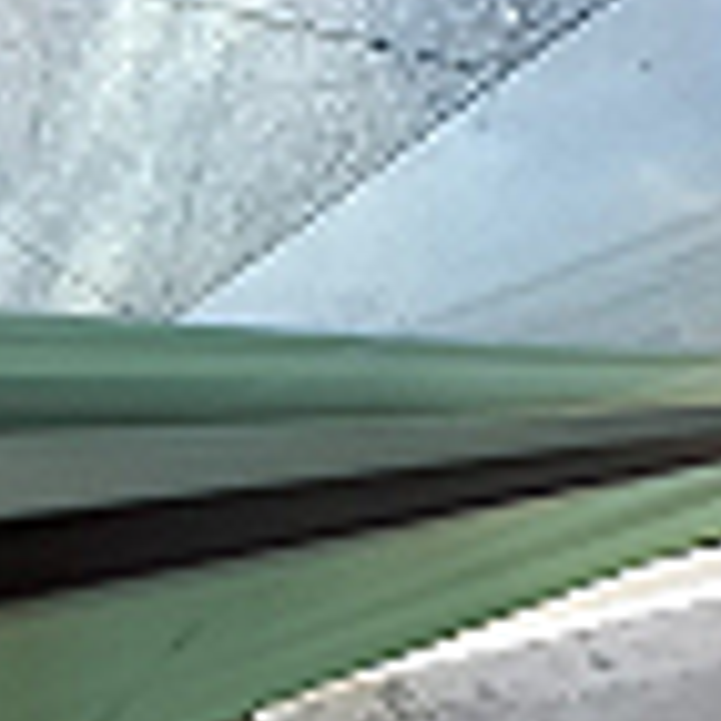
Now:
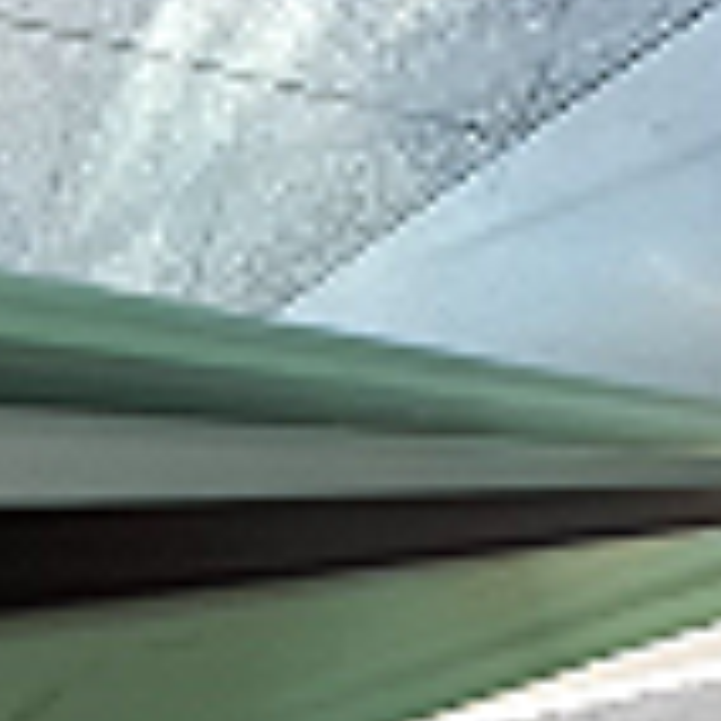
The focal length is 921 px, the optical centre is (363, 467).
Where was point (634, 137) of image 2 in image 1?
[621, 72]
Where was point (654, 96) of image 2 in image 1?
[640, 33]
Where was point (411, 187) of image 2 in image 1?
[400, 125]
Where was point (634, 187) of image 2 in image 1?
[621, 124]
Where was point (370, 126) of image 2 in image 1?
[358, 65]
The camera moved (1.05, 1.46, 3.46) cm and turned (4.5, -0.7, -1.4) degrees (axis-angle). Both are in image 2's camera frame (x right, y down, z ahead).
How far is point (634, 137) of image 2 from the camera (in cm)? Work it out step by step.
In image 1: (621, 72)
Lens distortion: small
Corrected for the turn = (621, 72) rotated by (-4.5, 0.7, 1.4) degrees = (634, 160)
Disparity in y = 160 − 137 = 23 px
Pixels from centre = 160 − 467 = -307 px
Depth = (focal length × move down − pixels from centre × move ahead) / disparity = (921 × 1.46 − (-307) × 3.46) / 23 = (1344.66 − (-1062.22)) / 23 = 2406.88 / 23 = 104.6 cm
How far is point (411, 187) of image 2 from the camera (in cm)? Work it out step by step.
In image 1: (400, 125)
Lens distortion: small
Corrected for the turn = (400, 125) rotated by (-4.5, 0.7, 1.4) degrees = (417, 206)
Disparity in y = 206 − 187 = 19 px
Pixels from centre = 206 − 467 = -261 px
Depth = (focal length × move down − pixels from centre × move ahead) / disparity = (921 × 1.46 − (-261) × 3.46) / 19 = (1344.66 − (-903.06)) / 19 = 2247.72 / 19 = 118.3 cm
